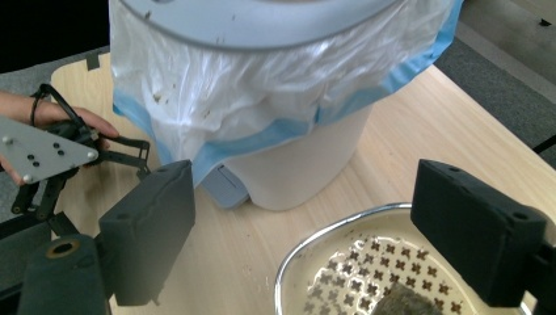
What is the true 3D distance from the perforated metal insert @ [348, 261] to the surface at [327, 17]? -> 6.6 in.
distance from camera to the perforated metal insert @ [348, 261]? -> 8.4 in.
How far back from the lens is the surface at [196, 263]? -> 12.4 in.
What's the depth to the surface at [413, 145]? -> 15.3 in.
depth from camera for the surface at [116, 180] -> 14.8 in.
